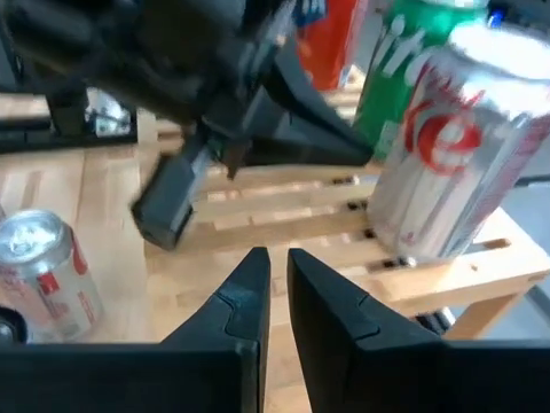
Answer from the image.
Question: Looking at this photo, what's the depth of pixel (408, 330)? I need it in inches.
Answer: Depth: 2.5 in.

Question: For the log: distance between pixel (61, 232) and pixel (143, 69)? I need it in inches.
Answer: It's about 6.6 in.

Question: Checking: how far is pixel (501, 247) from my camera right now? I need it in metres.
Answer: 0.262 m from the camera.

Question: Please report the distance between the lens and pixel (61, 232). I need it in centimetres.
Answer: That's 28.0 cm.

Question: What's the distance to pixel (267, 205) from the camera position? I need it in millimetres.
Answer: Roughly 260 mm.

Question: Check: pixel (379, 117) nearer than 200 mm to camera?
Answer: no

